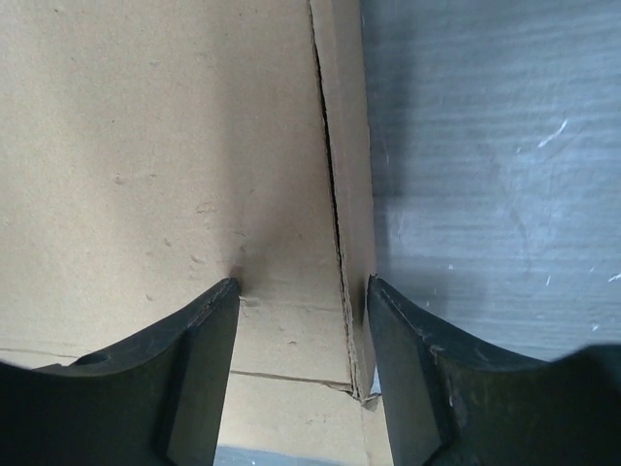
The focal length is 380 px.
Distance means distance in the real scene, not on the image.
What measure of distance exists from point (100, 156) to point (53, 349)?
117 millimetres

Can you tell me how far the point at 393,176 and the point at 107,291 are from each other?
0.139 metres

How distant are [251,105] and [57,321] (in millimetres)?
149

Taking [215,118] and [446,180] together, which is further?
[446,180]

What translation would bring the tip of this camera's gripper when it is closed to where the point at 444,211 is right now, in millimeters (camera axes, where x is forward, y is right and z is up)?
(24, 66, 30)

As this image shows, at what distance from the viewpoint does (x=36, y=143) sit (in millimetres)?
144

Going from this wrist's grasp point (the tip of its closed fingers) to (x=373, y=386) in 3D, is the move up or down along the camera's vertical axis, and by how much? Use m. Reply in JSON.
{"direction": "down", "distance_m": 0.051}

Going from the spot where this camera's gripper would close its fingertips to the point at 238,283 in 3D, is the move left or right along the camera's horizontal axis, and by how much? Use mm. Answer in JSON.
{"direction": "left", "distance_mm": 24}

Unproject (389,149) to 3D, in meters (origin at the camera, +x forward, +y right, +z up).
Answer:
(0.167, 0.037, 0.039)

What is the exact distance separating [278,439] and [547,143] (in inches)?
7.18

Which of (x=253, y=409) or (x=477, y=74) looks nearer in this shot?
(x=477, y=74)

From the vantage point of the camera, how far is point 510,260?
0.176 metres

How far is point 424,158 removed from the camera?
16.5 centimetres

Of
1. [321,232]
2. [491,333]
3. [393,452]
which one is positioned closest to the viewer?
[393,452]

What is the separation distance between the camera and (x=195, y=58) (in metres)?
0.119

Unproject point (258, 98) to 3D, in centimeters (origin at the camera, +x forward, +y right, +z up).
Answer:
(11.9, -1.5, 4.4)

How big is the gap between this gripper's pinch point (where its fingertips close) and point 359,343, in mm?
35

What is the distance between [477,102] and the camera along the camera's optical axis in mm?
149

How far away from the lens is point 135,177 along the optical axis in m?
0.141

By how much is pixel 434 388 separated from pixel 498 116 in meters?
0.121

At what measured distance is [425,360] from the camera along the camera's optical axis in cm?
7.6

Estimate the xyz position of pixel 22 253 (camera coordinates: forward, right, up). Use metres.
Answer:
(0.171, -0.128, -0.007)

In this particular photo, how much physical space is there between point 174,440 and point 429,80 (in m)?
0.148

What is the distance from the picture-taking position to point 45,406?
0.045m

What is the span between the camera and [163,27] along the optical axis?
0.384ft

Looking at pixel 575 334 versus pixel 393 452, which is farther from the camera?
pixel 575 334

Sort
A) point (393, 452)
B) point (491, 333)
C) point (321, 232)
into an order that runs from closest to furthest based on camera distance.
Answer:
point (393, 452)
point (321, 232)
point (491, 333)
